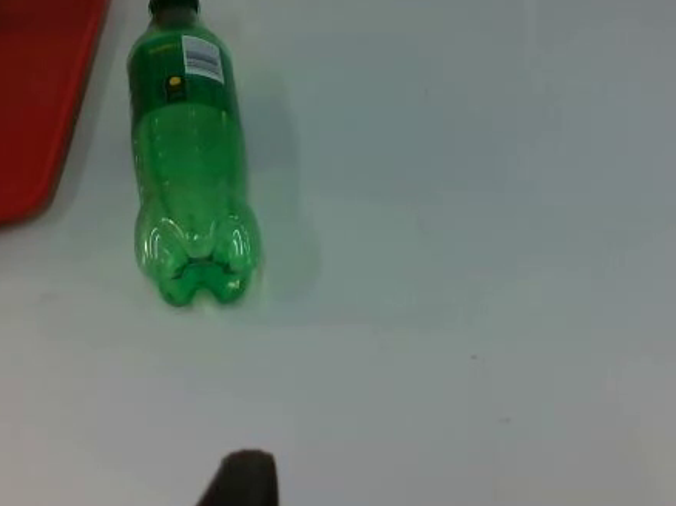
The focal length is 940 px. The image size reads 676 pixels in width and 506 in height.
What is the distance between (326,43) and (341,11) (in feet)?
0.120

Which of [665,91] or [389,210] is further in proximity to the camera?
[665,91]

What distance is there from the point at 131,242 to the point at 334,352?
132 millimetres

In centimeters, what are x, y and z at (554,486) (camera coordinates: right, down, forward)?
(9.5, 10.3, 41.6)

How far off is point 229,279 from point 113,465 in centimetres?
10.6

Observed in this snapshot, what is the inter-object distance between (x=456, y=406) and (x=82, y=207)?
237 mm

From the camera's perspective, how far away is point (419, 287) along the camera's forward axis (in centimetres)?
48.8

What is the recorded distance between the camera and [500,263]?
0.497 m

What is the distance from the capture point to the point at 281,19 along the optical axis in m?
0.635

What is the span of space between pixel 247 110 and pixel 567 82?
0.198m

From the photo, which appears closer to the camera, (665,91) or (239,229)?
(239,229)

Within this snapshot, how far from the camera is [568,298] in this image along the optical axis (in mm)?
482

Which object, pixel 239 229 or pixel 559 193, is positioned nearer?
pixel 239 229

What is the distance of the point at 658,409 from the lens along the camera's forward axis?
0.441 metres

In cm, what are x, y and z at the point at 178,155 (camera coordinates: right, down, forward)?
(-8.2, -5.1, 48.4)

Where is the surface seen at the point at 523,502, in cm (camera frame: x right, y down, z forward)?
(8.1, 10.8, 41.2)

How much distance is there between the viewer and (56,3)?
643 millimetres

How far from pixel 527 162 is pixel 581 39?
0.399 feet

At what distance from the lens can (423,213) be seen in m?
0.520

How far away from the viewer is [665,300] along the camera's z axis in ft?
1.577

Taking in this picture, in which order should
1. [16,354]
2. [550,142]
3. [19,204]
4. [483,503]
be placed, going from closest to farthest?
[483,503]
[16,354]
[19,204]
[550,142]

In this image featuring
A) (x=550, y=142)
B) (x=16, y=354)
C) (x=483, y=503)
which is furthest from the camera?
(x=550, y=142)

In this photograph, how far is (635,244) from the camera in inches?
19.84
